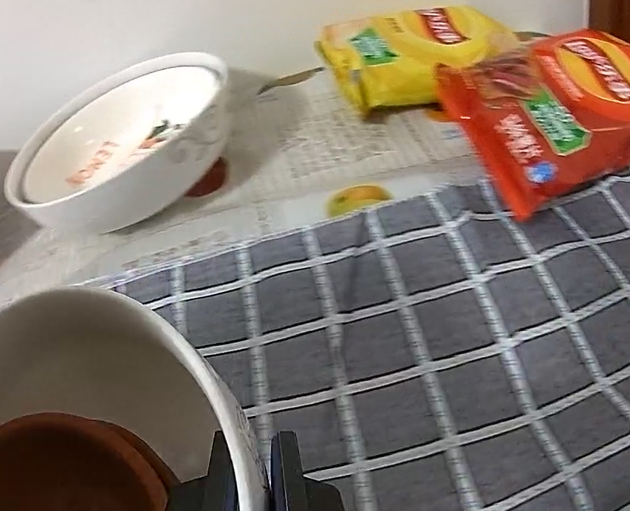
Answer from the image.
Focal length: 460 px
Relative to the camera, is the spot at x=385, y=394 nearer than the spot at x=191, y=289?
Yep

Relative to the camera, is the spot at x=120, y=57 nearer than the spot at x=419, y=377?
Nope

Relative to the camera, is the spot at x=349, y=459 nearer than the spot at x=210, y=18?
Yep

Estimate the camera's range to the spot at x=31, y=29. Round it. Spell it out.
Thirty-three centimetres

